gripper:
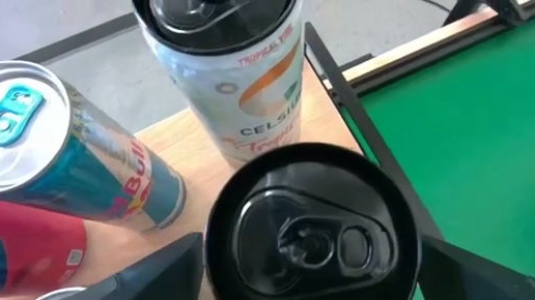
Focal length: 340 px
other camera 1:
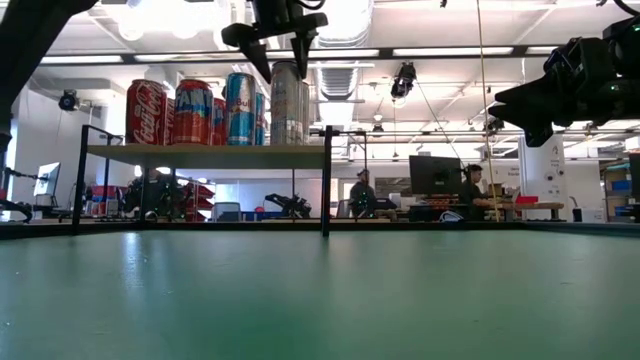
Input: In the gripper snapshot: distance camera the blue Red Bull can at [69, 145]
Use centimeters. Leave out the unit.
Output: 12.2
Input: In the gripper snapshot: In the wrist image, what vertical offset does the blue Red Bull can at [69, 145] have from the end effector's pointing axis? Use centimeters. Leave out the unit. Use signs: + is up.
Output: 2.9
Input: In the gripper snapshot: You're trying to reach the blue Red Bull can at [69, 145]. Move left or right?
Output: left
